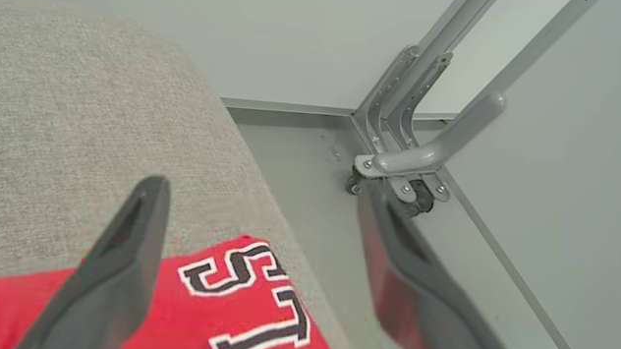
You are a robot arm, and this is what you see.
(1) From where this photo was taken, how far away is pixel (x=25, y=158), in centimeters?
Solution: 20.3 cm
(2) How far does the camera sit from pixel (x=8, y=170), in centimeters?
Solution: 19.6 cm
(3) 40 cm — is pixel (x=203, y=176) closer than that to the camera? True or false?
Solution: True
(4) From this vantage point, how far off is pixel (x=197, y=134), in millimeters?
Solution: 269 mm
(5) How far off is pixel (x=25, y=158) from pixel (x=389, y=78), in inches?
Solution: 28.7 in
